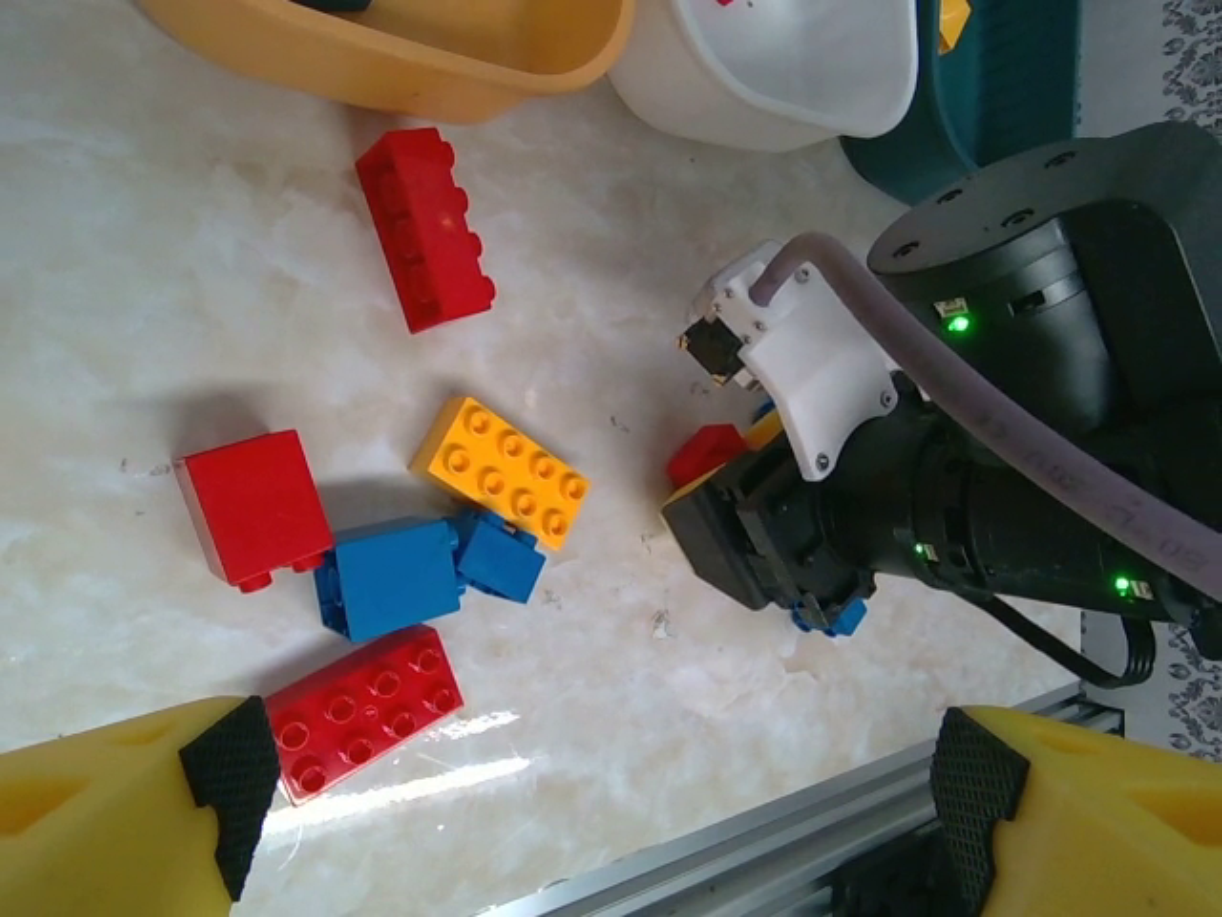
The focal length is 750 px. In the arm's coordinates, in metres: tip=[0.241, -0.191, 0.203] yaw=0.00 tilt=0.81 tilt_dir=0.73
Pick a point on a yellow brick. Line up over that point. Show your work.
Yellow brick: pixel (472, 453)
Where the gripper would land: (259, 595)
Offset right in the picture ≈ 0.072 m
Offset up in the picture ≈ 0.046 m
Picture right, in the arm's axes = (cos(yaw), sin(yaw)) = (cos(0.00), sin(0.00)) = (1.000, 0.000)
Picture up, in the arm's axes = (-sin(yaw), cos(yaw)) = (0.000, 1.000)
Move = offset right × picture right + offset up × picture up = 0.072 × (1.000, 0.000) + 0.046 × (0.000, 1.000) = (0.072, 0.046) m
Goal = tip + move = (0.241, -0.191) + (0.072, 0.046) = (0.313, -0.145) m
Length of the move = √(0.072² + 0.046²) = 0.085 m
Lined up already (within 0.02 m)? 0.085 ≥ 0.02, so no
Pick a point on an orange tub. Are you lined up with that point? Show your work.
Orange tub: pixel (455, 62)
Where the gripper would land: (259, 595)
Offset right in the picture ≈ 0.037 m
Offset up in the picture ≈ 0.157 m
Picture right, in the arm's axes = (cos(yaw), sin(yaw)) = (cos(0.00), sin(0.00)) = (1.000, 0.000)
Picture up, in the arm's axes = (-sin(yaw), cos(yaw)) = (0.000, 1.000)
Move = offset right × picture right + offset up × picture up = 0.037 × (1.000, 0.000) + 0.157 × (0.000, 1.000) = (0.037, 0.157) m
Goal = tip + move = (0.241, -0.191) + (0.037, 0.157) = (0.278, -0.034) m
Length of the move = √(0.037² + 0.157²) = 0.161 m
Lined up (within 0.02 m)? 0.161 ≥ 0.02, so no
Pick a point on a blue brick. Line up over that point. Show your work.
Blue brick: pixel (388, 577)
Where the gripper would land: (259, 595)
Offset right in the picture ≈ 0.037 m
Offset up in the picture ≈ 0.004 m
Picture right, in the arm's axes = (cos(yaw), sin(yaw)) = (cos(0.00), sin(0.00)) = (1.000, 0.000)
Picture up, in the arm's axes = (-sin(yaw), cos(yaw)) = (0.000, 1.000)
Move = offset right × picture right + offset up × picture up = 0.037 × (1.000, 0.000) + 0.004 × (0.000, 1.000) = (0.037, 0.004) m
Goal = tip + move = (0.241, -0.191) + (0.037, 0.004) = (0.278, -0.187) m
Length of the move = √(0.037² + 0.004²) = 0.037 m
Lined up already (within 0.02 m)? 0.037 ≥ 0.02, so no
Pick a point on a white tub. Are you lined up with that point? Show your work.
White tub: pixel (757, 100)
Where the gripper would land: (259, 595)
Offset right in the picture ≈ 0.166 m
Offset up in the picture ≈ 0.188 m
Picture right, in the arm's axes = (cos(yaw), sin(yaw)) = (cos(0.00), sin(0.00)) = (1.000, 0.000)
Picture up, in the arm's axes = (-sin(yaw), cos(yaw)) = (0.000, 1.000)
Move = offset right × picture right + offset up × picture up = 0.166 × (1.000, 0.000) + 0.188 × (0.000, 1.000) = (0.166, 0.188) m
Goal = tip + move = (0.241, -0.191) + (0.166, 0.188) = (0.407, -0.003) m
Length of the move = √(0.166² + 0.188²) = 0.251 m
Lined up (within 0.02 m)? 0.251 ≥ 0.02, so no
